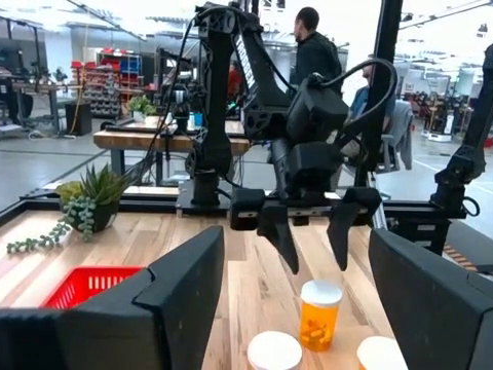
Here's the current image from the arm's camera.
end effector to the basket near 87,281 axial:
23 cm.
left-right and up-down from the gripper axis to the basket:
23 cm left, 18 cm down.
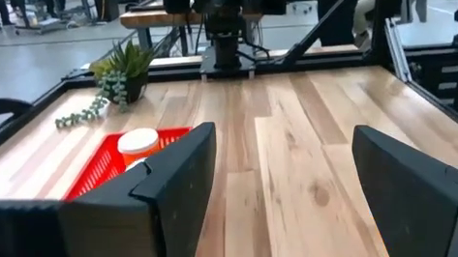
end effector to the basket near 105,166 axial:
21 cm.
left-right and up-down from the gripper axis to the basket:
19 cm left, 16 cm down.
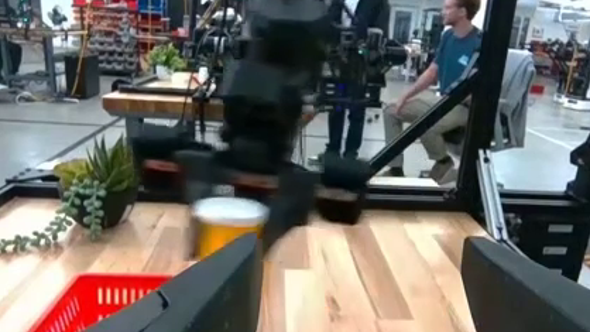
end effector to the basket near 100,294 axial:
24 cm.
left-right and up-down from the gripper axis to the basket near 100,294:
21 cm left, 17 cm down.
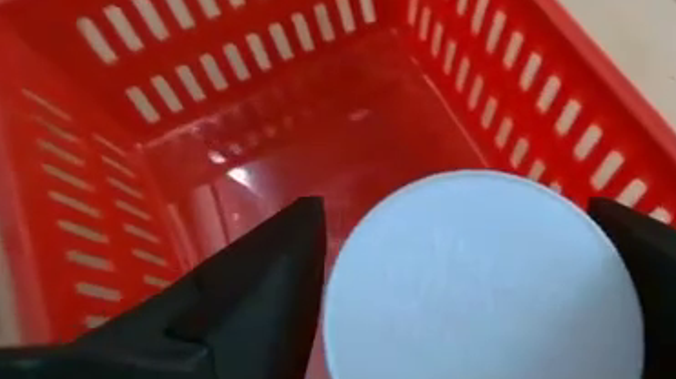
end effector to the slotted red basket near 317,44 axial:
8 cm.
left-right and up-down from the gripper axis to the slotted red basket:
4 cm left, 1 cm up.
